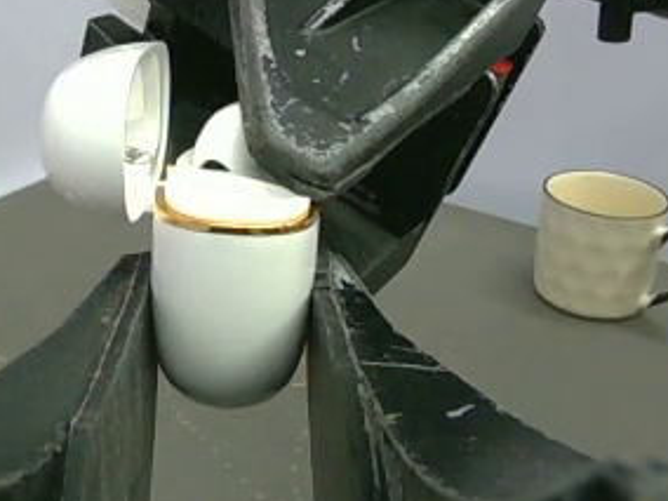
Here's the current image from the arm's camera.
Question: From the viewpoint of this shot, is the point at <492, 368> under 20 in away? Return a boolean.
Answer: false

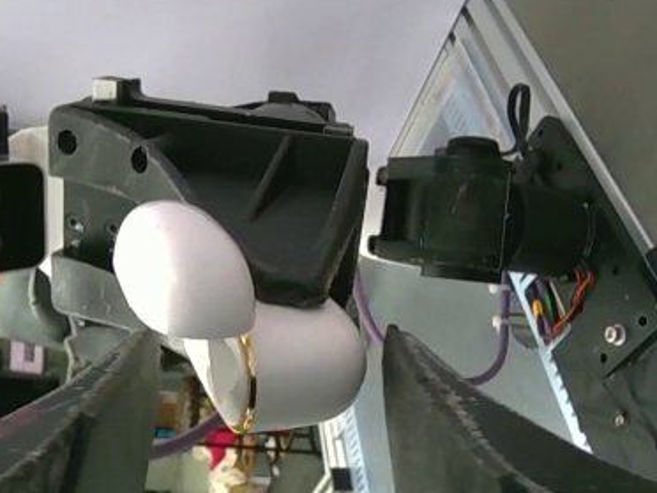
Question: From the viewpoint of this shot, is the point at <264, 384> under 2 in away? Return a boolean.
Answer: false

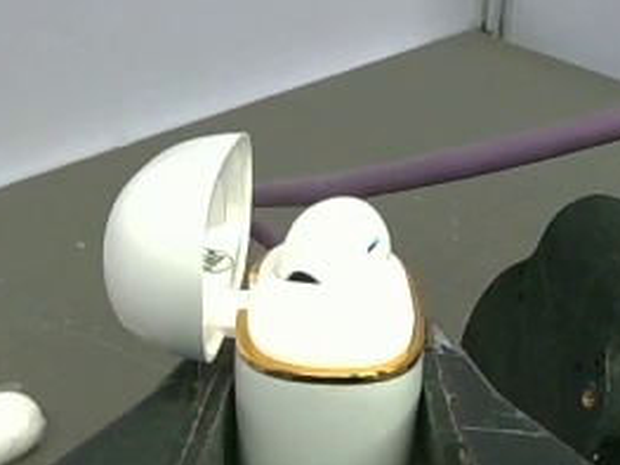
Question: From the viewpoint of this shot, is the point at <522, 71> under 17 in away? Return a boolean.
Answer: false

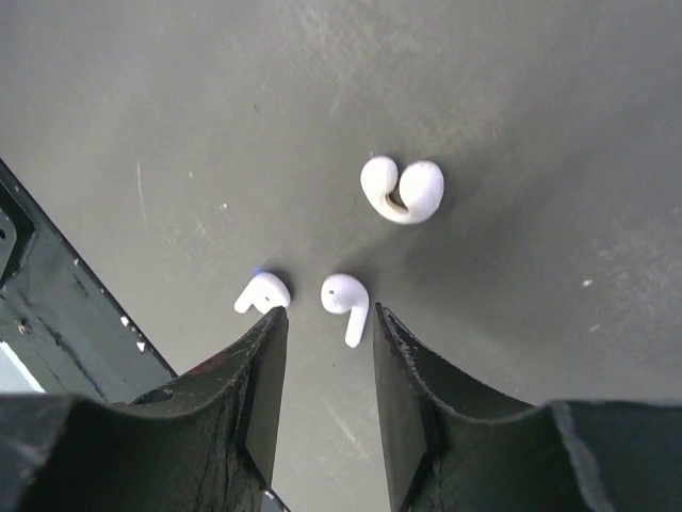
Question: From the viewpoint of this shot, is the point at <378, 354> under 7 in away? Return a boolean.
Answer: true

